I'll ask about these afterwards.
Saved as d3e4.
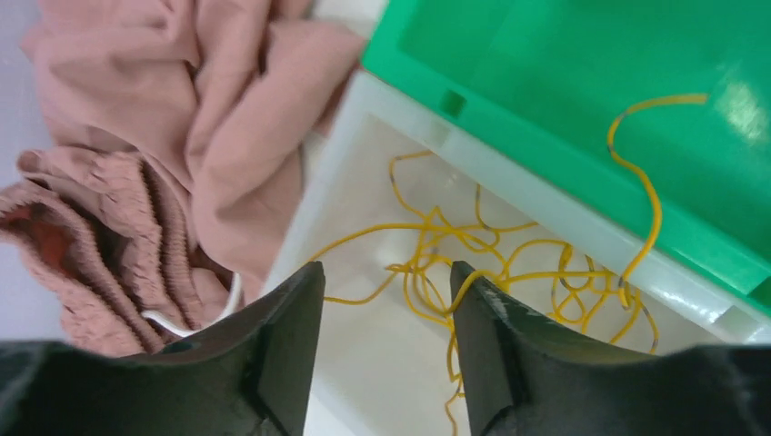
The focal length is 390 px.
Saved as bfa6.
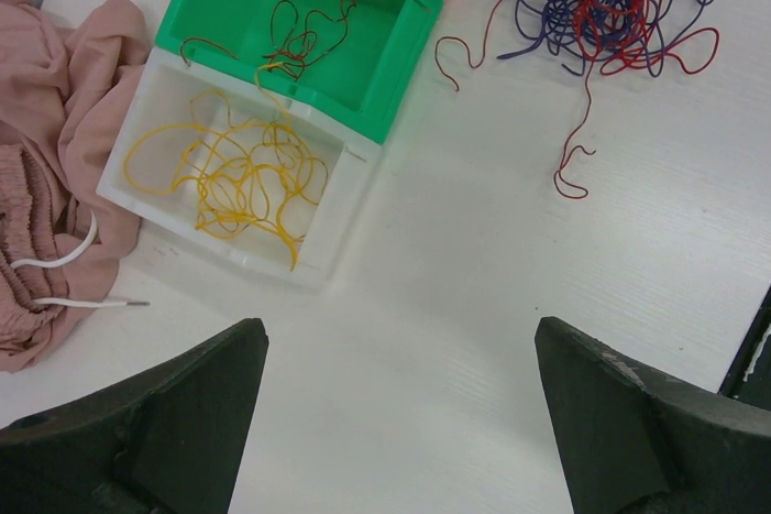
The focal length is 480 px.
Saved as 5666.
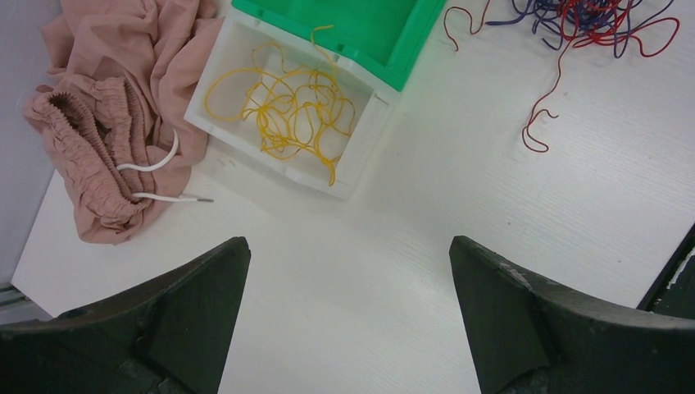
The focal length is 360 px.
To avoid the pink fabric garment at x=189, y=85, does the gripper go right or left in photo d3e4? Right.
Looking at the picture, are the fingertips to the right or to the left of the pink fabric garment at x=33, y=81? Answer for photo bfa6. Right.
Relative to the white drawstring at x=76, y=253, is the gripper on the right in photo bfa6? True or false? True.
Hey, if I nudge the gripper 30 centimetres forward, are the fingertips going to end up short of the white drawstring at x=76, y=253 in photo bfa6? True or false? False.
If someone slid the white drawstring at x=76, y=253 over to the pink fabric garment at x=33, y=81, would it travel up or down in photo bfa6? Up.
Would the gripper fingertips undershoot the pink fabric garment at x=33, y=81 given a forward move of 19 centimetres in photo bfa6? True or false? True.
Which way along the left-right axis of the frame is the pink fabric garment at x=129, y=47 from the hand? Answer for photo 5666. Left.
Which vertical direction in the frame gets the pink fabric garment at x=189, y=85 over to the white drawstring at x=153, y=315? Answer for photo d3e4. Down.
